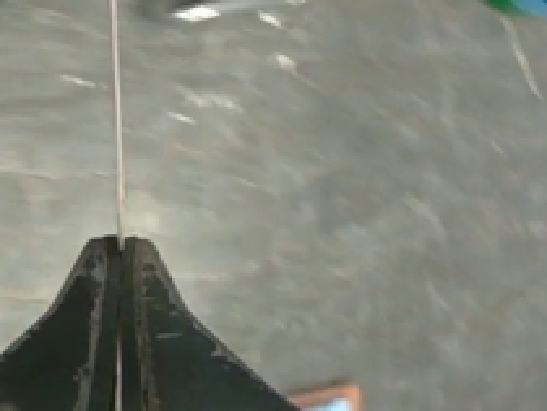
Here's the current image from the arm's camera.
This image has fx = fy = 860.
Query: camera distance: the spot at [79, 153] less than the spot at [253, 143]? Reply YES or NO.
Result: YES.
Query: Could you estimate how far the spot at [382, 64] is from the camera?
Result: 0.511 meters.
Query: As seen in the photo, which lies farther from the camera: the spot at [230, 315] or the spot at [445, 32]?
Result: The spot at [445, 32].
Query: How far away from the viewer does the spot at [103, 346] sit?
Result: 0.094 meters.
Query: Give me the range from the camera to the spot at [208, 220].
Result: 0.435 meters.
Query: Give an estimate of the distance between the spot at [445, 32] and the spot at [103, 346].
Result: 0.487 meters.
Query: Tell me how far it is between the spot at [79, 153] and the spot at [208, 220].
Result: 0.084 meters.
